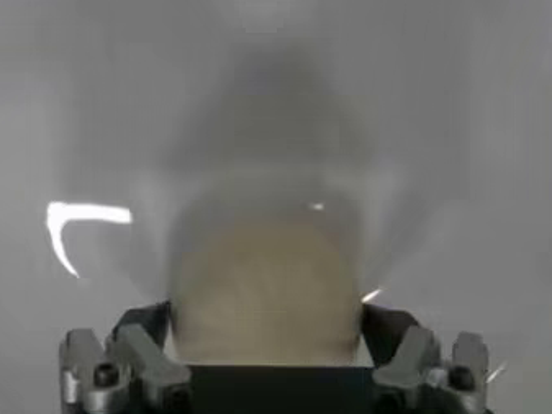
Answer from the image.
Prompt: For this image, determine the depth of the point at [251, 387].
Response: About 158 millimetres

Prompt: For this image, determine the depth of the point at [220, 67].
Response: About 223 millimetres

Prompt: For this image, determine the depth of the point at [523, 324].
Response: About 269 millimetres

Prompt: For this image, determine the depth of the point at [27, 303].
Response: About 228 millimetres

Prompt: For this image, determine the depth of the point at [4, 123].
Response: About 213 millimetres

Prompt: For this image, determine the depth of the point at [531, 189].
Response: About 254 millimetres

